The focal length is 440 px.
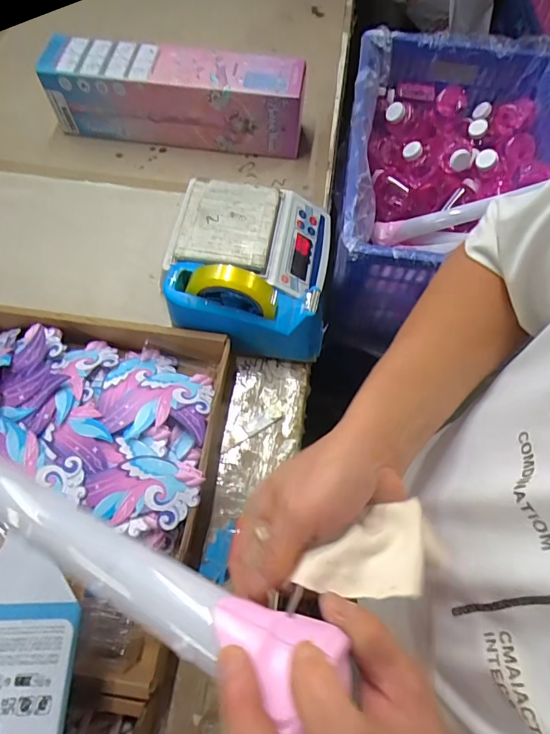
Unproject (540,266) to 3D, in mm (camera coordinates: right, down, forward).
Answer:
(162, -62, 268)

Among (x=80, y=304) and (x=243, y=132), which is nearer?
(x=80, y=304)

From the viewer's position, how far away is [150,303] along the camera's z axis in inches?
25.90

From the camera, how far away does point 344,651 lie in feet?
0.627

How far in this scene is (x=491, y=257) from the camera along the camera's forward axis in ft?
0.987

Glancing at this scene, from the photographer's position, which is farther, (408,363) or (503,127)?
(503,127)

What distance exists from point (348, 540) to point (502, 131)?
86.7 cm

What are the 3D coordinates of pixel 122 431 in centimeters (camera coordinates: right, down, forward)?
(-17.4, 7.3, 50.2)

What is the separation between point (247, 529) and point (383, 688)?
0.101 meters

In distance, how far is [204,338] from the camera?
1.840 feet

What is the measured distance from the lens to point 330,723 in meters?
0.153

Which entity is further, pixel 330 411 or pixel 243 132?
pixel 330 411

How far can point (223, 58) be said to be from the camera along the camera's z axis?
2.298ft

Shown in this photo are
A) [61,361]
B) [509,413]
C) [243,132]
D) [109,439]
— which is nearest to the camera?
[509,413]

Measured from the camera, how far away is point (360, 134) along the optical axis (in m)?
0.650

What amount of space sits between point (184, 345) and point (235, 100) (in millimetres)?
409

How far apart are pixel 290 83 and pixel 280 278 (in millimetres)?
339

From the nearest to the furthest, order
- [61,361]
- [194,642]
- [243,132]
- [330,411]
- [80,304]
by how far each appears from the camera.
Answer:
1. [194,642]
2. [61,361]
3. [80,304]
4. [243,132]
5. [330,411]

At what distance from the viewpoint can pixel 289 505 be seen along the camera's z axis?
0.234m

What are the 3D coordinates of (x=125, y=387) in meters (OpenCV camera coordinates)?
(-0.182, 0.024, 0.534)

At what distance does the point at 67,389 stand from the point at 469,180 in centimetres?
76.2

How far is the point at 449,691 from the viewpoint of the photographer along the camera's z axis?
25.9 centimetres

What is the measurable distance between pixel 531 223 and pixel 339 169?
29.68 inches
